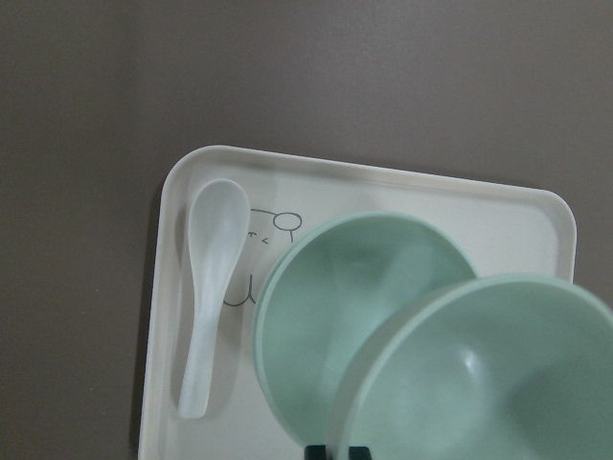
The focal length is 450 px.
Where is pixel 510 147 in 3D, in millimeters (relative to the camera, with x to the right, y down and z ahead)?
(156, -66, 341)

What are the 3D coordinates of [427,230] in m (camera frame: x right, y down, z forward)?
(0.068, -0.001, 0.252)

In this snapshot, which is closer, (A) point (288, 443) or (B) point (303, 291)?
(B) point (303, 291)

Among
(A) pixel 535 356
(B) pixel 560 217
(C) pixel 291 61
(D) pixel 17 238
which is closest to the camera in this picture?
(A) pixel 535 356

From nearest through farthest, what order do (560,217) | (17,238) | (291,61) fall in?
(17,238) → (291,61) → (560,217)

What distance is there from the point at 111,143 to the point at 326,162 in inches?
5.21

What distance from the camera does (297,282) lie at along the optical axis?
0.259 meters

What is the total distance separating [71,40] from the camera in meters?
0.257

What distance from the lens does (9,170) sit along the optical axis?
0.250 metres

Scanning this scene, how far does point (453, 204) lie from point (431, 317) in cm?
15.0

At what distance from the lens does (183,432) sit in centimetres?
27.8

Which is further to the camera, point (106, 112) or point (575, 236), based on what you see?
point (575, 236)

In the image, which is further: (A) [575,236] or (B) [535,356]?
(A) [575,236]

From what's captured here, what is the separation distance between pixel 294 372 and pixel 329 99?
0.178 meters

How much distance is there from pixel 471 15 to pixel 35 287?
346 mm

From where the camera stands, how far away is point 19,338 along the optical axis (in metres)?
0.253

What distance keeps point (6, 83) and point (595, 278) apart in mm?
441

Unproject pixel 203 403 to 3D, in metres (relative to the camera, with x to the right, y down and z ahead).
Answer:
(-0.062, 0.103, 0.269)

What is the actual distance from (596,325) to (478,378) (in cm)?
6.6

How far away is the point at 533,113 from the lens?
13.66 inches

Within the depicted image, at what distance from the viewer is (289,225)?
29.3 centimetres

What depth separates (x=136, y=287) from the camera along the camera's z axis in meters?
0.270

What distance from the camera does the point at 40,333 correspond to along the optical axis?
256 mm
